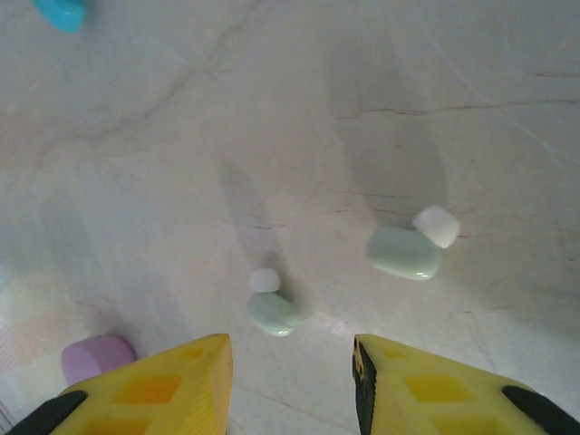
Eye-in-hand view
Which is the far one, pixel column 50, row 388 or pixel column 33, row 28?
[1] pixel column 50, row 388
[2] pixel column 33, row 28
1
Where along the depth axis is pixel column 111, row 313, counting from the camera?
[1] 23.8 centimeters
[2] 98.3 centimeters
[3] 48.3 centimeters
1
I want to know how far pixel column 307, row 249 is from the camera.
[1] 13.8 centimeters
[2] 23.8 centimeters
1
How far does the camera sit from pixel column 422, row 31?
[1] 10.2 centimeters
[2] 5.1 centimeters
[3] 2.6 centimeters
1
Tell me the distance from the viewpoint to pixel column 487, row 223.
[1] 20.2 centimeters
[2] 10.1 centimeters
2
